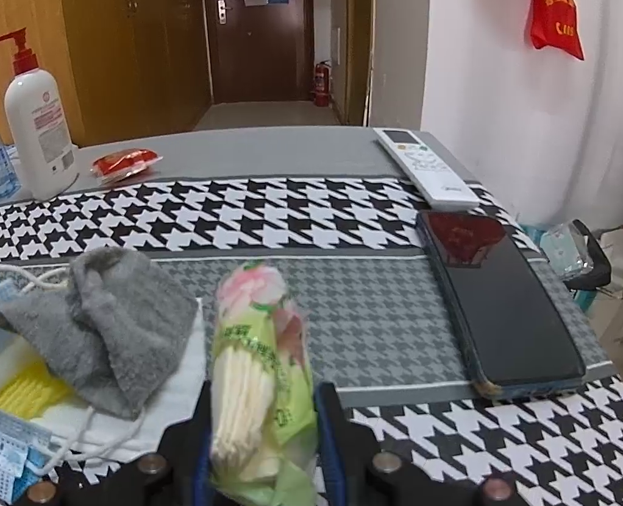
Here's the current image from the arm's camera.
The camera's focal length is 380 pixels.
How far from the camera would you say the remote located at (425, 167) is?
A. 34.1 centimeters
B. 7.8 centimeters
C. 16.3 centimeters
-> A
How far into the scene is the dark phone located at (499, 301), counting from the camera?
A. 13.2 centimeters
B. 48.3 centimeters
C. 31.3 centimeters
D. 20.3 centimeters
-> D
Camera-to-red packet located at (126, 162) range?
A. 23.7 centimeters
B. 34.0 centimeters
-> B
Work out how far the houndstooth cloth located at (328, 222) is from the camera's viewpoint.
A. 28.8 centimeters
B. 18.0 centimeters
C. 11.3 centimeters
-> A
